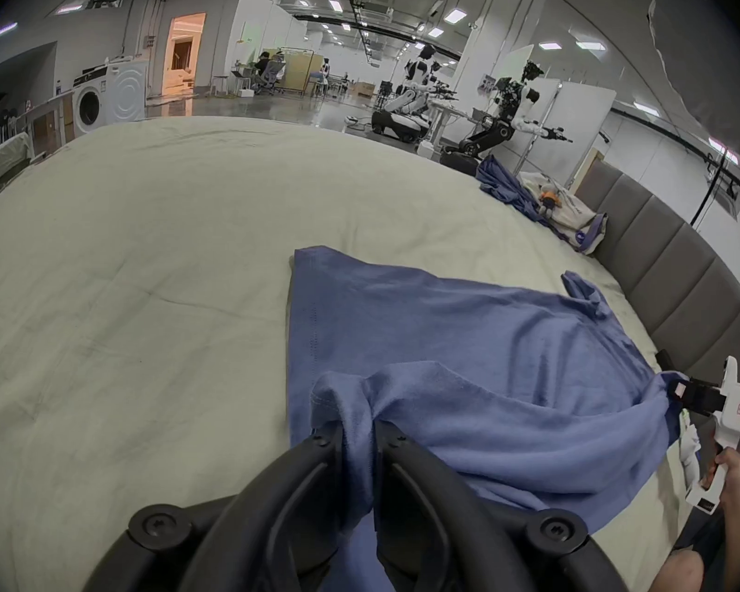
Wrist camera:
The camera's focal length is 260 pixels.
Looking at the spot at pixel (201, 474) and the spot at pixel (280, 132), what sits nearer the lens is the spot at pixel (201, 474).
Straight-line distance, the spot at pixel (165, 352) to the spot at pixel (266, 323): 0.076 metres.
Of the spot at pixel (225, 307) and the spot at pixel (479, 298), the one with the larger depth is the spot at pixel (479, 298).
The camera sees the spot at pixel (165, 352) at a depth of 0.137 metres.
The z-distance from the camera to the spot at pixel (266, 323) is 0.180 metres.
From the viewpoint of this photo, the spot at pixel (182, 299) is 0.169 metres away.
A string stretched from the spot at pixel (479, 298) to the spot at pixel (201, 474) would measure 0.283 metres.
